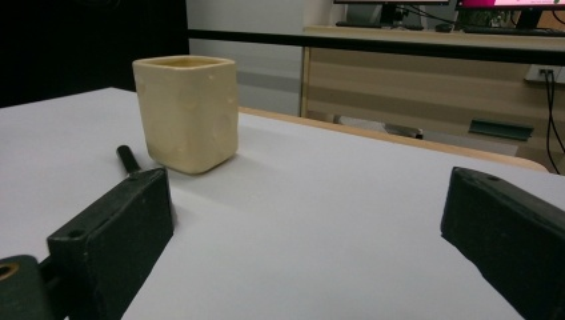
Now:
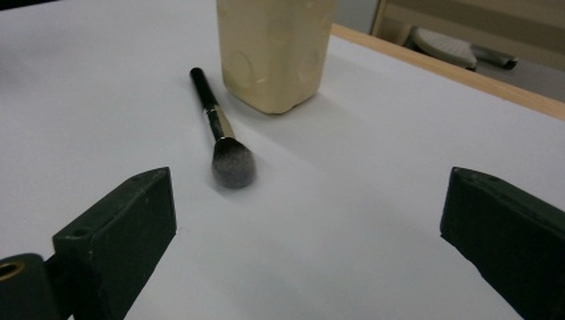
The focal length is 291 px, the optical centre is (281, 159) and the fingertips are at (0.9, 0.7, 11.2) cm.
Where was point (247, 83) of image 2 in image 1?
[168, 148]
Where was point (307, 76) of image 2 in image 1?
[222, 136]
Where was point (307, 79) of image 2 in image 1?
[222, 139]
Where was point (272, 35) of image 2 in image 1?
[182, 103]
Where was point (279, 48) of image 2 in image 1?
[190, 114]
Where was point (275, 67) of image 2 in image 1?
[189, 128]
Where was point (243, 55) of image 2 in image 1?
[161, 123]
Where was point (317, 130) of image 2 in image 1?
[238, 181]
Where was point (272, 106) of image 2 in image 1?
[193, 165]
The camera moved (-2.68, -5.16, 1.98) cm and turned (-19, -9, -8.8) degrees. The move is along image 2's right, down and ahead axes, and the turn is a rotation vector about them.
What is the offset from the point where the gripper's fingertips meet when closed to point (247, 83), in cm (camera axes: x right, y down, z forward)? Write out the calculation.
In image 1: (168, 148)
Lens distortion: small
Without the rotation = (168, 148) rotated by (19, 9, 8.8) degrees = (222, 35)
Parallax in y = 35 − 83 = -48 px
Pixels from centre = 35 − 159 = -124 px
Depth = (focal length × move down − pixels from centre × move ahead) ÷ parallax = (291 × (-5.16) − (-124) × 1.98) ÷ (-48) = (-1501.56 − (-245.52)) ÷ (-48) = -1256.04 ÷ (-48) = 26.2 cm
Right of the camera = (x − centre x) × depth ÷ focal length = (247 − 281) × 26.2 ÷ 291 = -3.1 cm
Down from the camera = (y − centre y) × depth ÷ focal length = (83 − 159) × 26.2 ÷ 291 = -6.8 cm
From the fingertips = (right, down, depth) − fingertips = (-3.1, -6.8, 26.2) − (0.9, 0.7, 11.2) = (-4.0, -7.5, 15.0) cm
Would the fingertips close on that exact spot? no
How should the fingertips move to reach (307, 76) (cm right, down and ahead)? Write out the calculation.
In image 1: (222, 136)
Lens distortion: small
Without the rotation = (222, 136) rotated by (19, 9, 8.8) degrees = (278, 28)
Parallax in y = 28 − 76 = -48 px
Pixels from centre = 28 − 159 = -131 px
Depth = (focal length × move down − pixels from centre × move ahead) ÷ parallax = (291 × (-5.16) − (-131) × 1.98) ÷ (-48) = (-1501.56 − (-259.38)) ÷ (-48) = -1242.18 ÷ (-48) = 25.9 cm
Right of the camera = (x − centre x) × depth ÷ focal length = (307 − 281) × 25.9 ÷ 291 = 2.3 cm
Down from the camera = (y − centre y) × depth ÷ focal length = (76 − 159) × 25.9 ÷ 291 = -7.4 cm
From the fingertips = (right, down, depth) − fingertips = (2.3, -7.4, 25.9) − (0.9, 0.7, 11.2) = (1.4, -8.1, 14.7) cm
Would the fingertips close on that exact spot? no
